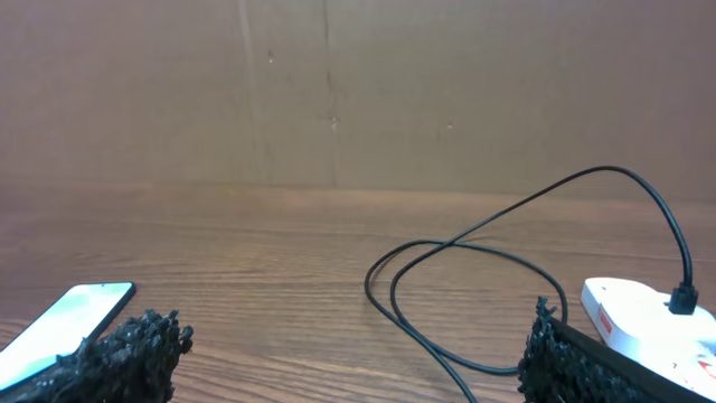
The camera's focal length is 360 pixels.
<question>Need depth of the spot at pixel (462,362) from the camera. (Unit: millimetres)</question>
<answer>304 mm.</answer>
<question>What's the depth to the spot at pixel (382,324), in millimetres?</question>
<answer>351 mm.</answer>
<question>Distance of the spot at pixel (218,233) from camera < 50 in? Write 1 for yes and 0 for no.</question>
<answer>1</answer>
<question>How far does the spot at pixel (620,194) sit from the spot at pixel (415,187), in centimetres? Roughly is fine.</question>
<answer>32 cm.</answer>
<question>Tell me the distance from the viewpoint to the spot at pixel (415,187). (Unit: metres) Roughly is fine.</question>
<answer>0.63 m.</answer>
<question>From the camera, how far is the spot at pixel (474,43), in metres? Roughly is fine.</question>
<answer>0.53 m.</answer>
